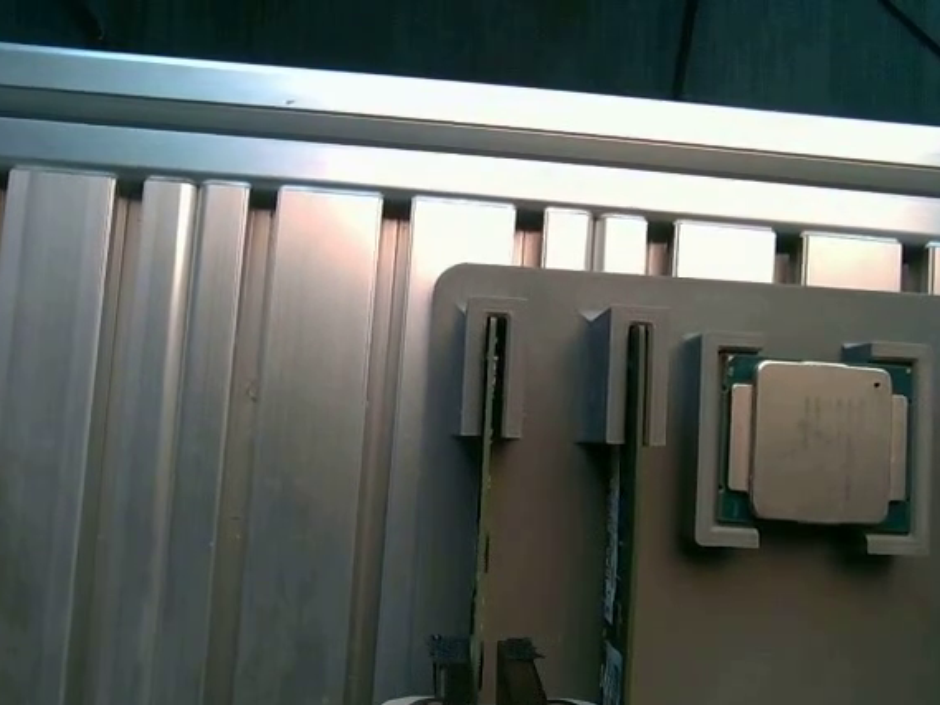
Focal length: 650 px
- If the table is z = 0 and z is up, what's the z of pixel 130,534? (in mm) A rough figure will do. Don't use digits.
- Zero millimetres.
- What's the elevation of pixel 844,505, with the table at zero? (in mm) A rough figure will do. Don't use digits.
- Twenty-three millimetres.
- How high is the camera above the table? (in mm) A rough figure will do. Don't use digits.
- One hundred ninety-two millimetres.
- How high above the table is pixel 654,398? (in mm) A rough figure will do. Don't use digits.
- Thirty-one millimetres.
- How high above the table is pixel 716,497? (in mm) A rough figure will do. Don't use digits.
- Eighteen millimetres.
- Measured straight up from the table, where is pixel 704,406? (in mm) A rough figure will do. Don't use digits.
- Nineteen millimetres.
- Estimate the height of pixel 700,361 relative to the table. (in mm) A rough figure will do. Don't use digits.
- Seventeen millimetres.
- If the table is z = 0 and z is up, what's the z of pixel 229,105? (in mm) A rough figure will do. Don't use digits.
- Zero millimetres.
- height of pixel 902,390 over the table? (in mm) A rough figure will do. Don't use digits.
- Twenty millimetres.
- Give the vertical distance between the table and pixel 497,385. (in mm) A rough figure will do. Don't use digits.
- Twenty-eight millimetres.
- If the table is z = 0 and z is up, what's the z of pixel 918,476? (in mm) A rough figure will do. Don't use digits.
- Twenty-one millimetres.
